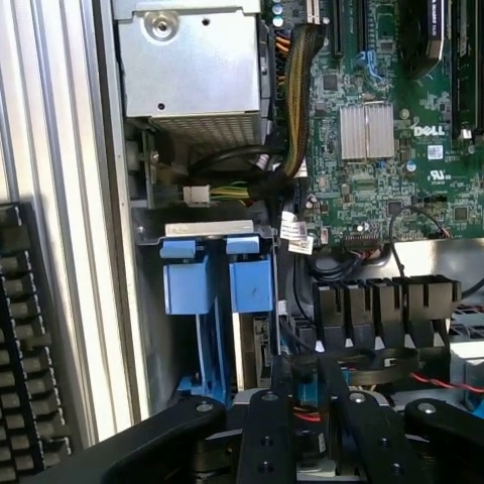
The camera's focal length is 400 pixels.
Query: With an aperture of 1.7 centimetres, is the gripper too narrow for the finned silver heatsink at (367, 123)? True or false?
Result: true
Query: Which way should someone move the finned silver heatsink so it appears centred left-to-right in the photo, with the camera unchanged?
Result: left
